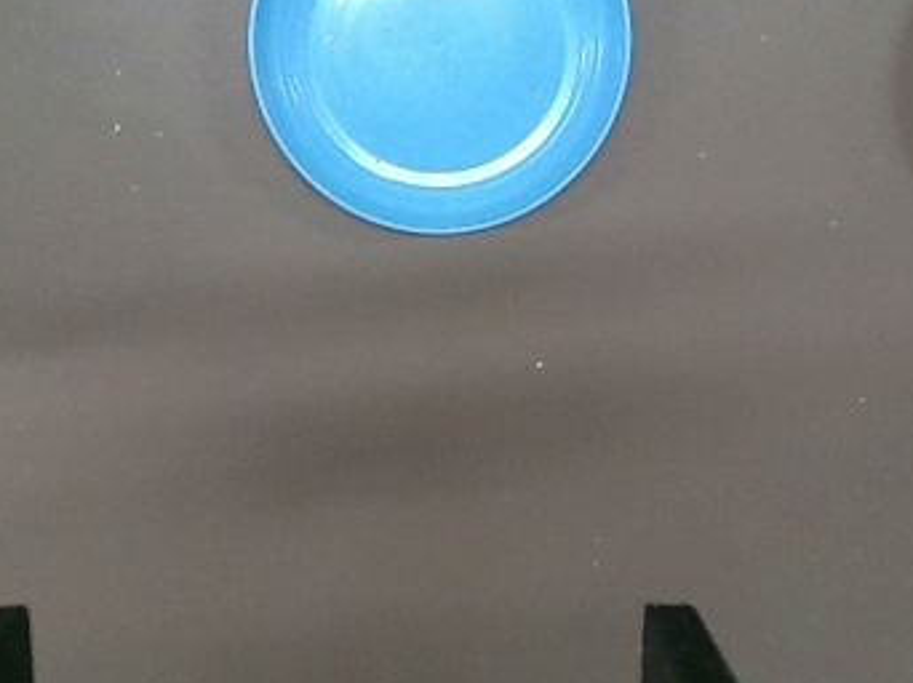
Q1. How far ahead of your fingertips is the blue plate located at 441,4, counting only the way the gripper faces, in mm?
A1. 402

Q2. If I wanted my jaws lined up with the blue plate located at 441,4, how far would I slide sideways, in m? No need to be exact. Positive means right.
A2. 0.03

